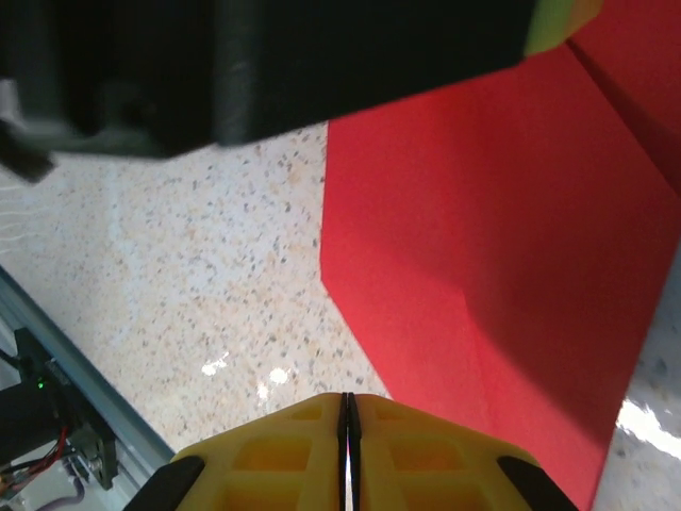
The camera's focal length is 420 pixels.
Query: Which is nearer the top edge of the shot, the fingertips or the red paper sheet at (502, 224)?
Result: the red paper sheet at (502, 224)
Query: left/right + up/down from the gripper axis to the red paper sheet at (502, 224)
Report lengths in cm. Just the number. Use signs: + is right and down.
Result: (4.0, -3.3)
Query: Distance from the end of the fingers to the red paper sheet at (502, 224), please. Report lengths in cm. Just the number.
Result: 6.1
